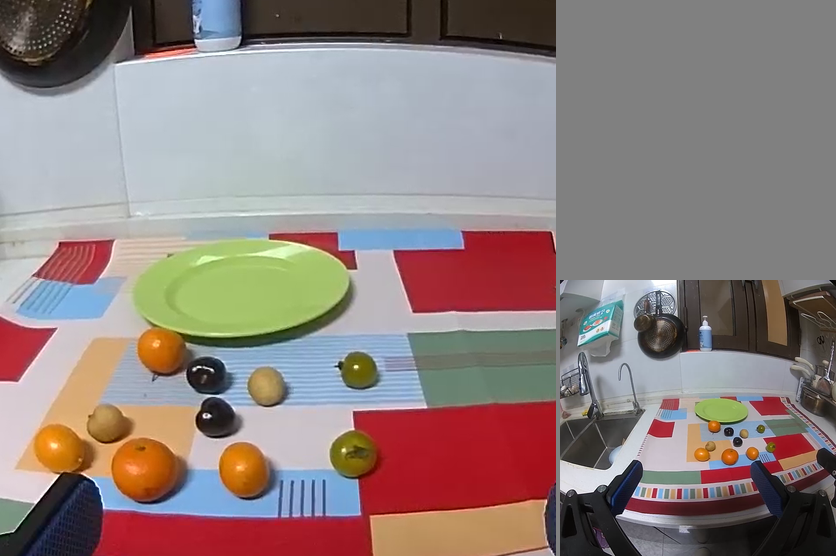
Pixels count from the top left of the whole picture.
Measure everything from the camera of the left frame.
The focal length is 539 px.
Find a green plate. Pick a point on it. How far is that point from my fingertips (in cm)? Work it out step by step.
Where the fingertips would meet: at (329, 464), depth ≈ 12.9 cm
Green plate: at (241, 288), depth ≈ 56.0 cm
Ahead = object depth − fingertip depth = 56.0 − 12.9 = 43.1 cm
Right of the fingertips ≈ -8.9 cm
Down from the fingertips ≈ -6.5 cm
Total distance = √(ahead² + right² + down²) = √(43.1² + (-8.9)² + (-6.5)²) = 44.5 cm
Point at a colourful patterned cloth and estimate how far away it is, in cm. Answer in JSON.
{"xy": [492, 467], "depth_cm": 33.2}
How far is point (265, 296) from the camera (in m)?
0.54
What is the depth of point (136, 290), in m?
0.52
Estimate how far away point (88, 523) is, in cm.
9.9
